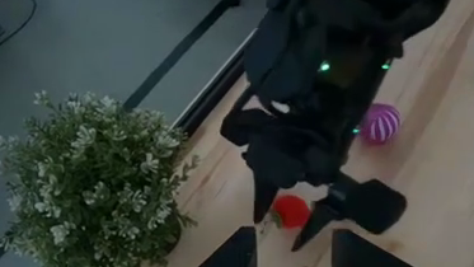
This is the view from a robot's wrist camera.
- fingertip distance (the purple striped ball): 40.7 centimetres
